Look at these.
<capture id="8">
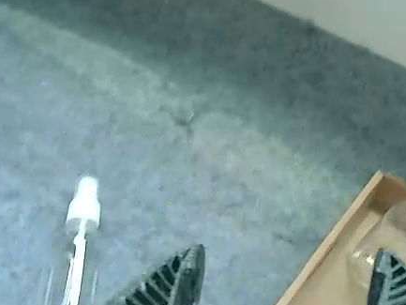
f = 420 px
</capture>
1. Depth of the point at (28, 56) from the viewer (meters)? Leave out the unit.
0.432
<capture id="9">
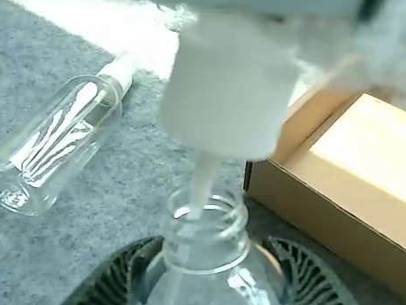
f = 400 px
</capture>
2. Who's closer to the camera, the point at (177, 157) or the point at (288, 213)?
point at (288, 213)
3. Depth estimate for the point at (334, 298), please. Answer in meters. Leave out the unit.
0.090
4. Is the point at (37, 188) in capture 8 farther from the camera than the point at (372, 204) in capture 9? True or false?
True
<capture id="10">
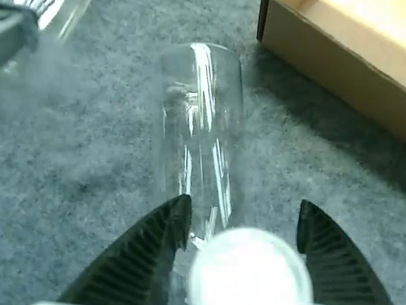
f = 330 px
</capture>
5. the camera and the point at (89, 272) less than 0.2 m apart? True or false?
True
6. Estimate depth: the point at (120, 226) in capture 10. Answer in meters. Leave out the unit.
0.158
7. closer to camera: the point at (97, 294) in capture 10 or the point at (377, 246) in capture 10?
point at (97, 294) in capture 10
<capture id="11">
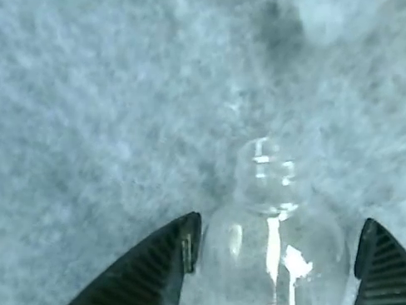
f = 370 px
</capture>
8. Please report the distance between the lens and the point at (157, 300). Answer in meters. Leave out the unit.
0.090
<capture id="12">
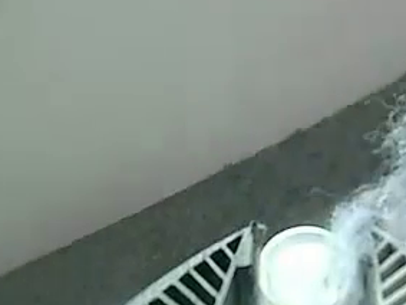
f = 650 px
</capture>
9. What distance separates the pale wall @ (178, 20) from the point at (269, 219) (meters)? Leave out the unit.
0.156
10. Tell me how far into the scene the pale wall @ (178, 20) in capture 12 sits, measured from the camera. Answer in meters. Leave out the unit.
0.451
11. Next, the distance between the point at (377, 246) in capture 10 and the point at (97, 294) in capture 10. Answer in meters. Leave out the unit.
0.127
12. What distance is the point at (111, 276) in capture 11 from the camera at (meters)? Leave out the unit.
0.095
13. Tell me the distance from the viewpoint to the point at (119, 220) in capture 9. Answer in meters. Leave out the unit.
0.228
